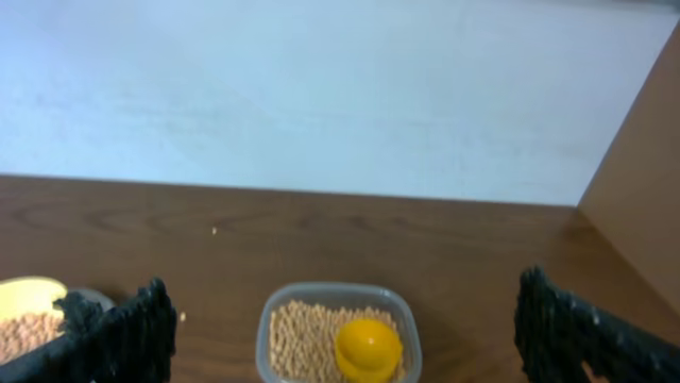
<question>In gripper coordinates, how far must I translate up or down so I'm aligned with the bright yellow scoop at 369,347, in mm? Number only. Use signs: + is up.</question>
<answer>-221</answer>
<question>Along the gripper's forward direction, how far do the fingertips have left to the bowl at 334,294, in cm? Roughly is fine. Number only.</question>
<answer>23</answer>
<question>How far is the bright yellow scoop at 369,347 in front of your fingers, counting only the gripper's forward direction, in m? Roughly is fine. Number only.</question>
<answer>0.18</answer>
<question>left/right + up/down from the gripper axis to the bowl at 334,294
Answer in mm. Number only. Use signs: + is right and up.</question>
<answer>-4, -198</answer>
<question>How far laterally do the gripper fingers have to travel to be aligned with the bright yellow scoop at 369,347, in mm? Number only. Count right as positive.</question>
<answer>32</answer>
